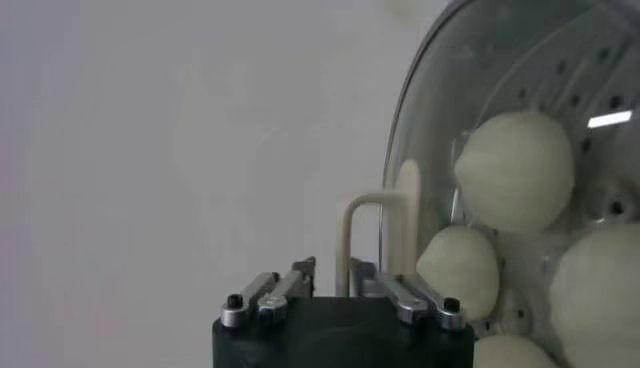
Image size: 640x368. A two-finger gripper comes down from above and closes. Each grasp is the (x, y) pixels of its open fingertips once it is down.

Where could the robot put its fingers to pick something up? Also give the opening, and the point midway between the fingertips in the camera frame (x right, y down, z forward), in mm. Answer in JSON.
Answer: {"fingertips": [[498, 238], [519, 102]], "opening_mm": 89, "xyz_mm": [123, -9, 214]}

